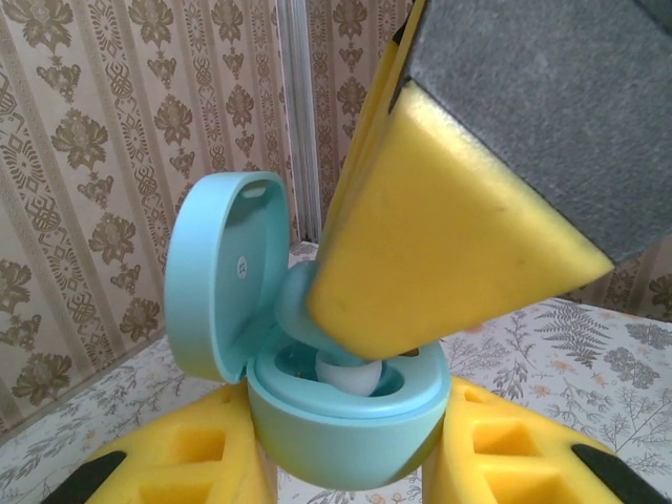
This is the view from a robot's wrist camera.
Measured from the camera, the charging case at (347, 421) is 6.6cm away.
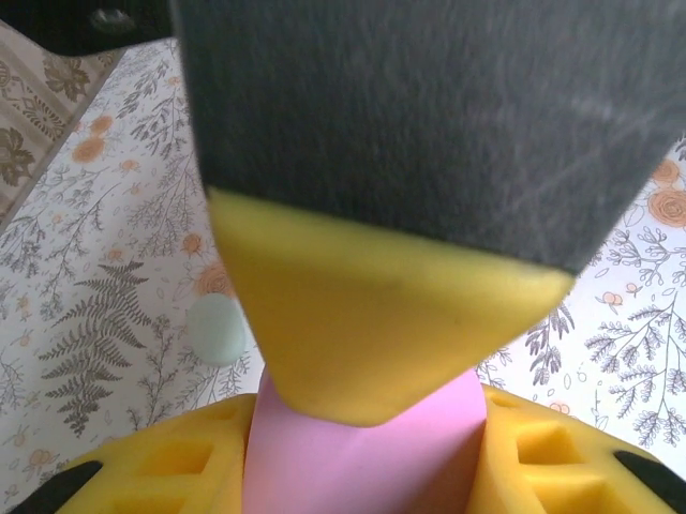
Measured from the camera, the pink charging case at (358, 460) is 6.8cm away.
